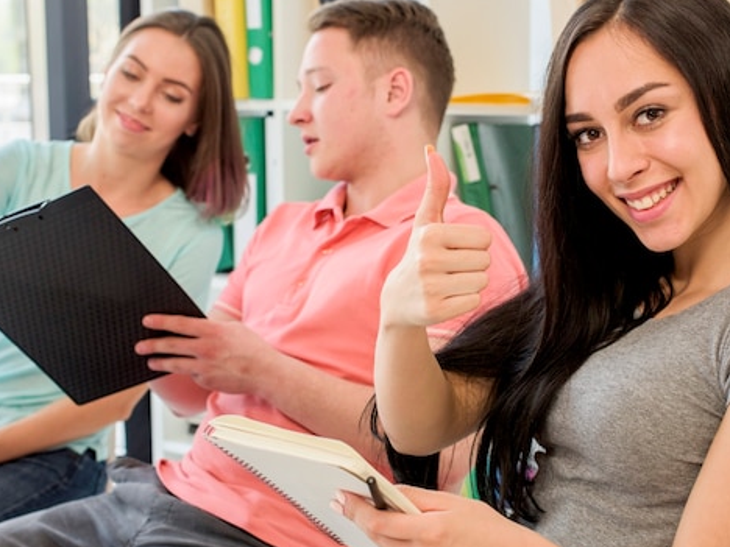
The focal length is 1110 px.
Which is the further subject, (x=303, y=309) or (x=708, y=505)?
(x=303, y=309)

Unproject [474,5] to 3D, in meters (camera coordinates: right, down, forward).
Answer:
(0.24, -0.59, 2.46)

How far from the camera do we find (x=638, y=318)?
1225mm

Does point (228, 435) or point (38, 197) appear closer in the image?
point (228, 435)

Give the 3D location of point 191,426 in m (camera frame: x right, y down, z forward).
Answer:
(-0.45, 0.39, 2.85)

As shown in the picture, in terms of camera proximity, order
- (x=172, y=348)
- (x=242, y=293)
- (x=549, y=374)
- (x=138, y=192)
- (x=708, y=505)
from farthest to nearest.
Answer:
(x=138, y=192)
(x=242, y=293)
(x=172, y=348)
(x=549, y=374)
(x=708, y=505)

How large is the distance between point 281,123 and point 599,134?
4.86 ft

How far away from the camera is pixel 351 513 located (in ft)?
3.28

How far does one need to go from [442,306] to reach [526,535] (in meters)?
0.23

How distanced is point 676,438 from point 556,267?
0.26 meters

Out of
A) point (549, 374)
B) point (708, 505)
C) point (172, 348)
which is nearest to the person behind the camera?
point (708, 505)

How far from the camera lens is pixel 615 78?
1131 millimetres

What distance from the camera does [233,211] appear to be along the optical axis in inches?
85.8

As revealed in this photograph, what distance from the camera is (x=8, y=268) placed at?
1480mm

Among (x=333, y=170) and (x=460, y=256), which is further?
(x=333, y=170)

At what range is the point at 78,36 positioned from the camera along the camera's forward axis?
2.89 m

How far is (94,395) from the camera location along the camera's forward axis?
5.29ft

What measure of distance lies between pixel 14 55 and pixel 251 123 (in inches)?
28.8

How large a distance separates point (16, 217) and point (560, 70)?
2.36 feet

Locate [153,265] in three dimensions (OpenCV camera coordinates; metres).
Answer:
(-0.28, -0.01, 1.49)

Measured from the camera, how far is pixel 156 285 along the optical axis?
152 cm

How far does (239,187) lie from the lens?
2185 millimetres

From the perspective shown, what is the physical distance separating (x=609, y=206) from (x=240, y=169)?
44.0 inches
